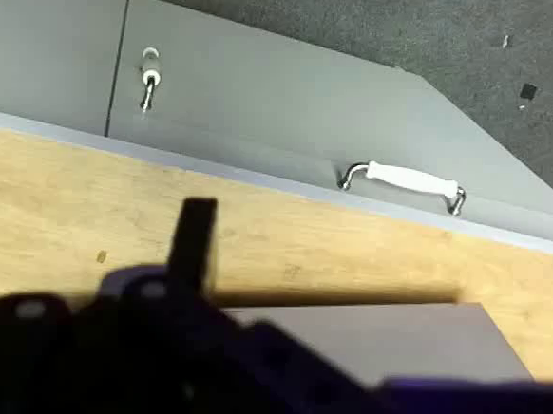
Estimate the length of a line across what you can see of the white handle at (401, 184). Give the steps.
Actual span ≈ 14.0 cm
Edge pixels: (343, 171), (466, 200)
Span in pixels = sqrt((466 - 343)^2 + (200 - 171)^2) = 126 px
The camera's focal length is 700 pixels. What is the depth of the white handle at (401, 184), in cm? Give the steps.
Distance = focal length * actual span / span in pixels = 700 * 14.0 / 126 = 77.8 cm
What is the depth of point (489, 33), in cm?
161.6
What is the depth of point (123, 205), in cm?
62.4
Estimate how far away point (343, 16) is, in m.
1.55
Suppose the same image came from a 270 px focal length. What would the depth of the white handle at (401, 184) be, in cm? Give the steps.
Distance = focal length * actual span / span in pixels = 270 * 14.0 / 126 = 30.0 cm
